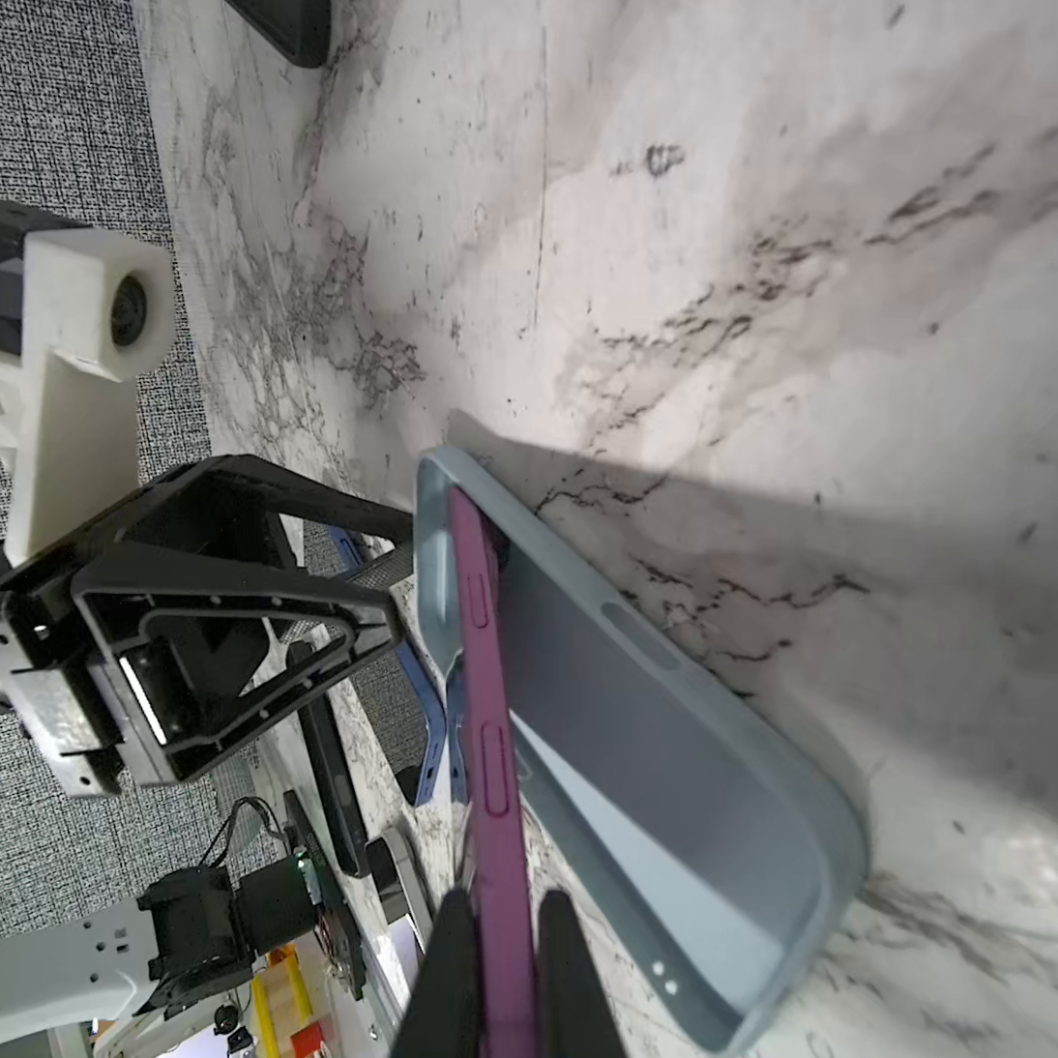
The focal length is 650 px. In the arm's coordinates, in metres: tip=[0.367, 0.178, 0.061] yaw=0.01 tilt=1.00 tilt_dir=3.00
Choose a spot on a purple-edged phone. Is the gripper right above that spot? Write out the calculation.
Purple-edged phone: pixel (489, 704)
Going straight down, the gripper lands at: (741, 791)
Offset right in the picture ≈ -0.025 m
Offset up in the picture ≈ 0.018 m
Picture right, in the arm's axes = (cos(yaw), sin(yaw)) = (cos(0.01), sin(0.01)) = (1.000, 0.010)
Picture up, in the arm's axes = (-sin(yaw), cos(yaw)) = (-0.010, 1.000)
Move = offset right * picture right + offset up * picture up = -0.025 * (1.000, 0.010) + 0.018 * (-0.010, 1.000) = (-0.025, 0.018) m
Target = tip + move = (0.367, 0.178) + (-0.025, 0.018) = (0.342, 0.196) m
Distance to move = sqrt((-0.025)^2 + 0.018^2) = 0.031 m
Lined up (within 0.02 m)? 0.031 >= 0.02, so no
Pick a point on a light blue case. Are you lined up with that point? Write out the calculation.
Light blue case: pixel (668, 784)
Going straight down, the gripper lands at: (741, 791)
Offset right in the picture ≈ -0.018 m
Offset up in the picture ≈ -0.010 m
Picture right, in the arm's axes = (cos(yaw), sin(yaw)) = (cos(0.01), sin(0.01)) = (1.000, 0.010)
Picture up, in the arm's axes = (-sin(yaw), cos(yaw)) = (-0.010, 1.000)
Move = offset right * picture right + offset up * picture up = -0.018 * (1.000, 0.010) + (-0.010) * (-0.010, 1.000) = (-0.018, -0.010) m
Target = tip + move = (0.367, 0.178) + (-0.018, -0.010) = (0.349, 0.168) m
Distance to move = sqrt((-0.018)^2 + (-0.010)^2) = 0.021 m
Lined up (within 0.02 m)? 0.021 >= 0.02, so no
